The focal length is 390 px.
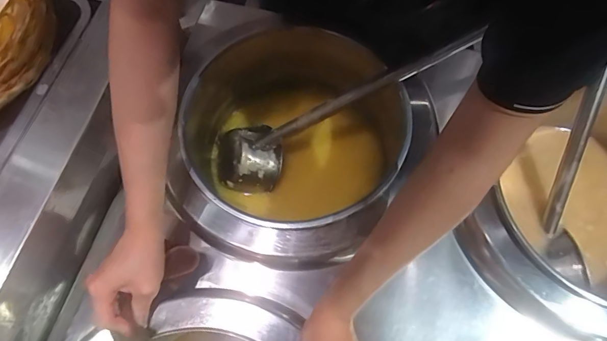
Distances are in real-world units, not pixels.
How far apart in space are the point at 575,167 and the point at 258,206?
17.24 inches

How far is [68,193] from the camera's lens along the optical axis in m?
0.41

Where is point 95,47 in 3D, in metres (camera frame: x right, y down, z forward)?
(-0.237, -0.141, 0.450)

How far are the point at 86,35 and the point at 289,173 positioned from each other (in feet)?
1.05

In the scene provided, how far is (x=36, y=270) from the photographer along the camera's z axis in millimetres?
382

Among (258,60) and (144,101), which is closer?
(144,101)

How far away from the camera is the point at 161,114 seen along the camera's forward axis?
15.51 inches

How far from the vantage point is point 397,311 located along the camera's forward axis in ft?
1.49

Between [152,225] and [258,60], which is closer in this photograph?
[152,225]

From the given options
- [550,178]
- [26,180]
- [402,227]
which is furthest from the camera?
[550,178]

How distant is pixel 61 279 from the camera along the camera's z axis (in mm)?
445

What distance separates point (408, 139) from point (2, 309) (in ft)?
1.45

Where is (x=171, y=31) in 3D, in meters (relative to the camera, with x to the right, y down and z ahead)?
(-0.124, -0.131, 0.371)

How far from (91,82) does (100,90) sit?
0.067ft

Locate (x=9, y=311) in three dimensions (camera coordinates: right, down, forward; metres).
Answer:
(-0.266, 0.128, 0.358)

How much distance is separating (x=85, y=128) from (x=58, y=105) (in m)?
0.05

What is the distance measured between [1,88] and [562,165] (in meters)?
0.68

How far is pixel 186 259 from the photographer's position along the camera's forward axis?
0.45 m

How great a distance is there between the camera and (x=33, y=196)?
37.9 cm

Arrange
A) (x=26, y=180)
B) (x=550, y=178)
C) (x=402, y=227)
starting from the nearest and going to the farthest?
(x=402, y=227) → (x=26, y=180) → (x=550, y=178)

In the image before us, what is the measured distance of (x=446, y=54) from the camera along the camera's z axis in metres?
0.47

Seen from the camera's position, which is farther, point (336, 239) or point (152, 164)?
point (336, 239)

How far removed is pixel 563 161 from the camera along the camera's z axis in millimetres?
528
